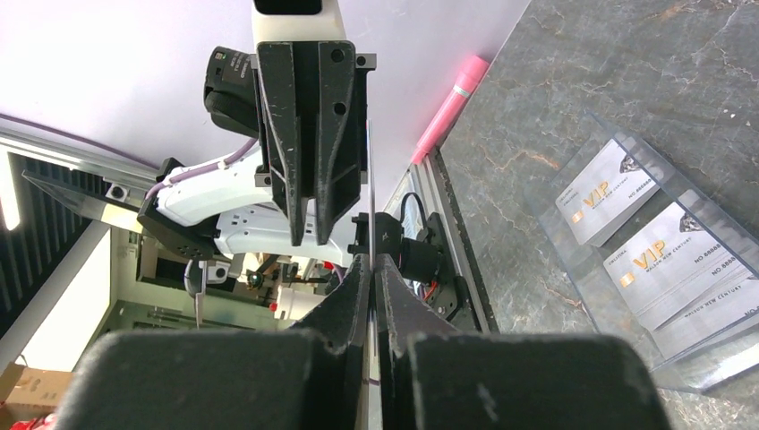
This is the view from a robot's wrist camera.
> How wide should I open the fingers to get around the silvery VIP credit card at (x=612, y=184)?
8 centimetres wide.
